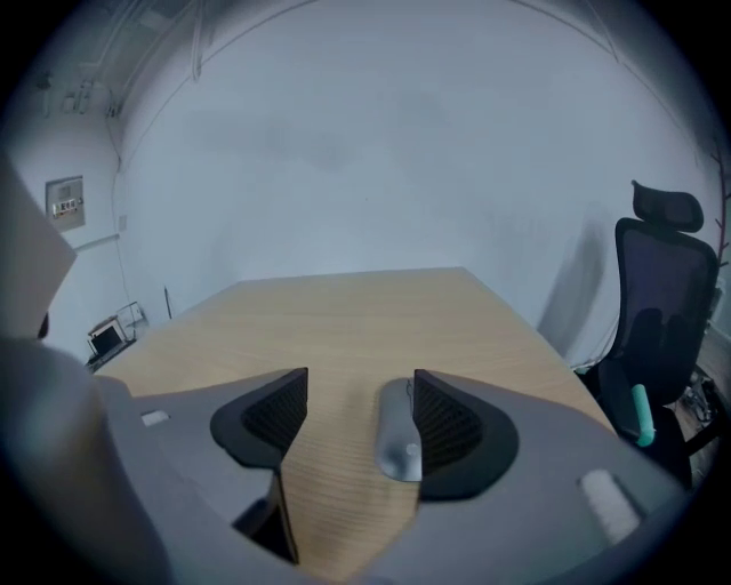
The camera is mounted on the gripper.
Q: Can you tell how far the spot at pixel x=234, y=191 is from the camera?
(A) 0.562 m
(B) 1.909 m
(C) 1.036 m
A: A
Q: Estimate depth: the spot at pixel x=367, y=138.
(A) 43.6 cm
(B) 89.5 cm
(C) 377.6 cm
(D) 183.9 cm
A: A
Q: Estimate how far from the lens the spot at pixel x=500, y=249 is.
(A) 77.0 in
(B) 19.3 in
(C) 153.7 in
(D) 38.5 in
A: B
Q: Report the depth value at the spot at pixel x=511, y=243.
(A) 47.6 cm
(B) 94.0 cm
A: A
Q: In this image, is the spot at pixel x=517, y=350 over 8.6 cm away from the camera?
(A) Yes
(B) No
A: A
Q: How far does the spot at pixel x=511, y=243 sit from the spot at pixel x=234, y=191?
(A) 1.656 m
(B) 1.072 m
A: B
